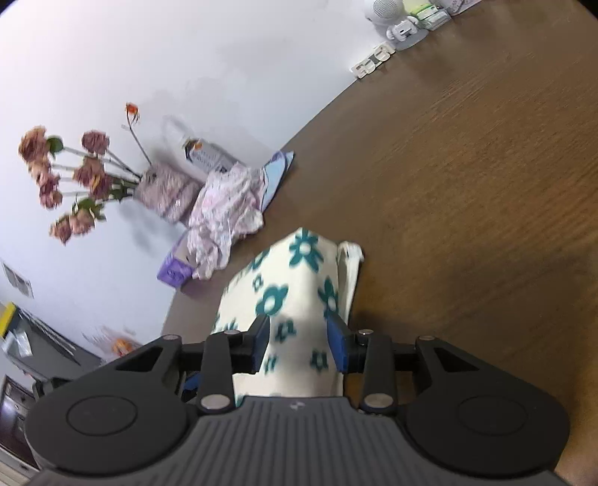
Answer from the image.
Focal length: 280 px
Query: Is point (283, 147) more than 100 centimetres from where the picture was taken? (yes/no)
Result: No
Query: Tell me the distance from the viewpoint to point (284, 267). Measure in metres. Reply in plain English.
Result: Point (284, 267) is at a depth of 0.176 metres.
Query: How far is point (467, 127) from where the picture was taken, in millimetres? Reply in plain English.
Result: Relative to the camera, point (467, 127) sits at a depth of 195 millimetres.
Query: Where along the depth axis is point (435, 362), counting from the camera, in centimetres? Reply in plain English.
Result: Point (435, 362) appears at a camera distance of 6.9 centimetres.
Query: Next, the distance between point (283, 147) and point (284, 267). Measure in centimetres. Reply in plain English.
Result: The real-world distance between point (283, 147) and point (284, 267) is approximately 54.1 centimetres.
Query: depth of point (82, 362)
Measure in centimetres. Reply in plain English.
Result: Point (82, 362) is at a depth of 199.4 centimetres.
